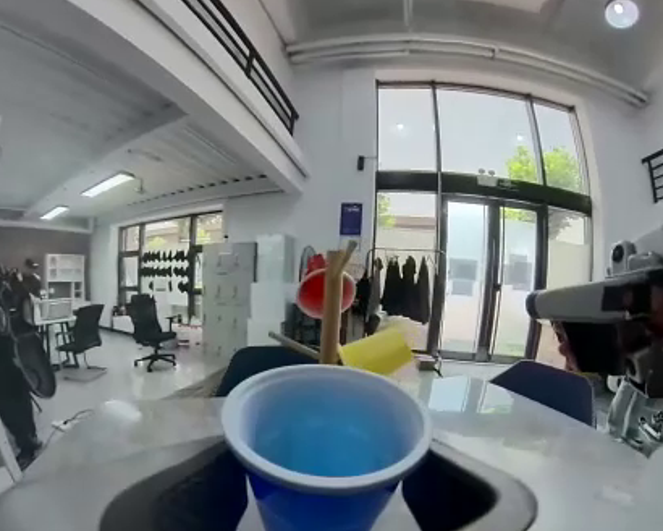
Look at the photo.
Query: Give me the depth of the surface at <490, 138>. In feet, please.
Result: 11.4 ft
Query: How far into the scene is the surface at <442, 347>, counting from the camera? In feet, please.
Result: 11.1 ft
Query: Distance of the surface at <390, 512> from camera < 1.4 ft? Answer yes or no.
Result: yes
Query: Is the surface at <180, 195> farther from the camera than the surface at <526, 151>, or is it the other way around?
Result: the surface at <180, 195>
Query: Give me the range from the camera to the surface at <484, 109>. In feet, please.
Result: 11.7 ft
